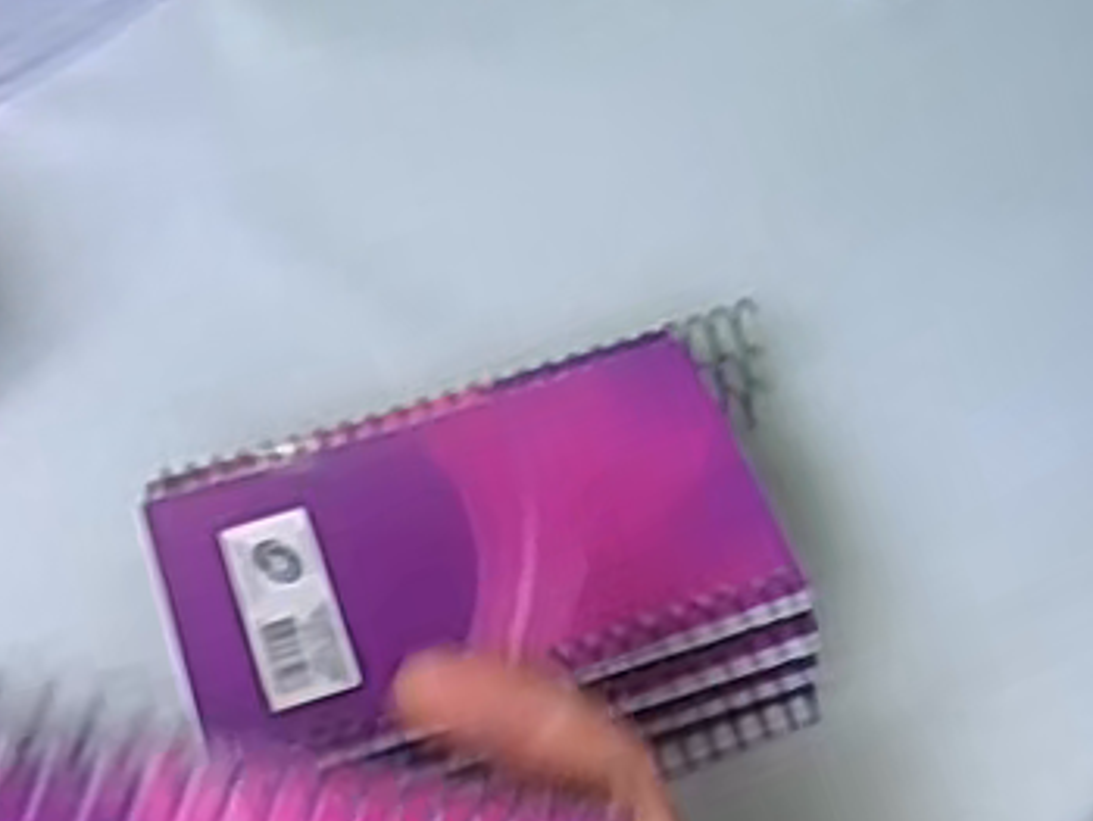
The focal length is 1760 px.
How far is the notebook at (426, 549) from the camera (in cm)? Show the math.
Edges: (187, 699), (781, 519)
True size ≈ 13.7 cm
Size in the image = sqrt((781 - 187)^2 + (699 - 519)^2) = 621 px
Depth = focal length * true size / size in the image = 1760 * 13.7 / 621 = 38.8 cm
